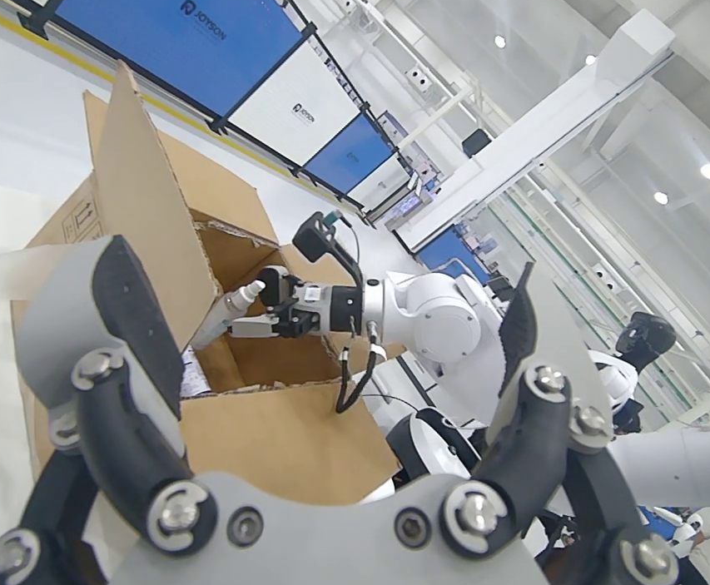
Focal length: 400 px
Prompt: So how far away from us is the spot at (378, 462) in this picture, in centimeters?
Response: Roughly 47.4cm.

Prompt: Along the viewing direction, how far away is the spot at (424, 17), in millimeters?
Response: Roughly 8694mm.

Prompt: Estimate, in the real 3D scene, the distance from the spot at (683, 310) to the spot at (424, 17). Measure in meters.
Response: Roughly 8.699m.

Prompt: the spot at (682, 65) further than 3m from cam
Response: Yes.

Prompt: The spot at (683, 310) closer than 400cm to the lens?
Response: No.

